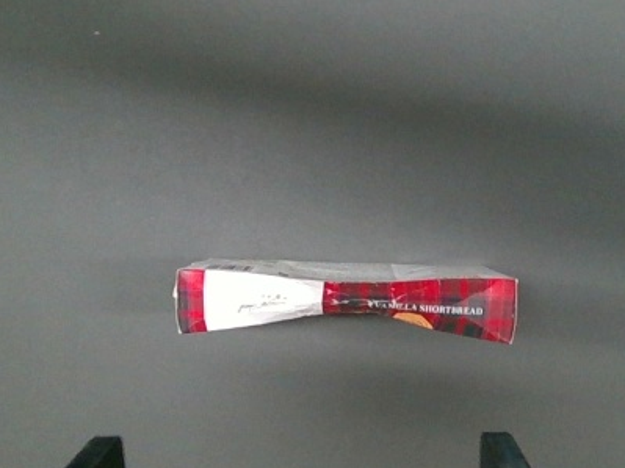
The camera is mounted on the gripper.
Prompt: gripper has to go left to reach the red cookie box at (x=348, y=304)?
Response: nope

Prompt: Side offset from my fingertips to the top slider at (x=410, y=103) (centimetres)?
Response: No top slider in view, so I can't say.

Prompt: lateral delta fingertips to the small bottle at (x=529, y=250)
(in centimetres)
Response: This image doesn't seem to have a small bottle in it.

